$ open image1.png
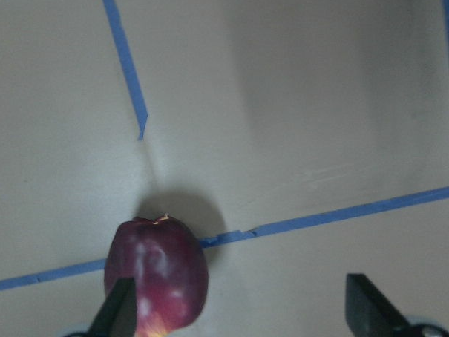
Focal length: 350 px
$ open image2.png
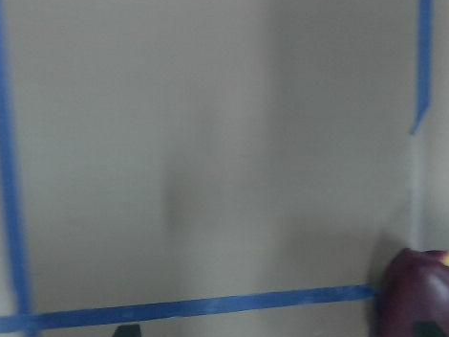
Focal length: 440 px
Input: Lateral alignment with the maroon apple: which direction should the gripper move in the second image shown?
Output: Right.
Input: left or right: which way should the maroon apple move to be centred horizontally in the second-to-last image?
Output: Right.
